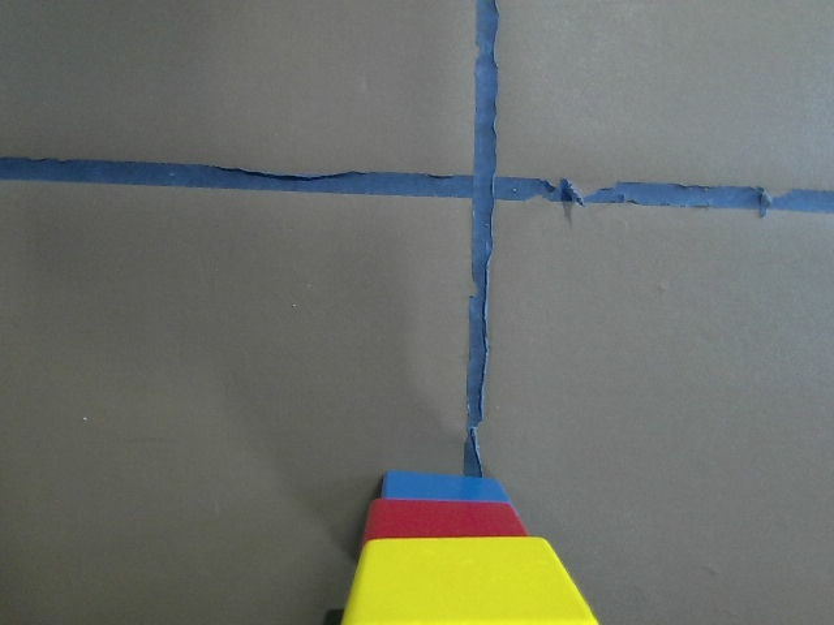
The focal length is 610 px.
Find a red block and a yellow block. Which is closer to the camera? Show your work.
Red block: at (392, 517), depth ≈ 19.9 cm
Yellow block: at (508, 580), depth ≈ 15.5 cm
Comparison: 15.5 < 19.9
Closer: yellow block
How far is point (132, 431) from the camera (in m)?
0.262
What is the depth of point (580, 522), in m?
0.269
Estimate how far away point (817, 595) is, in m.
0.273
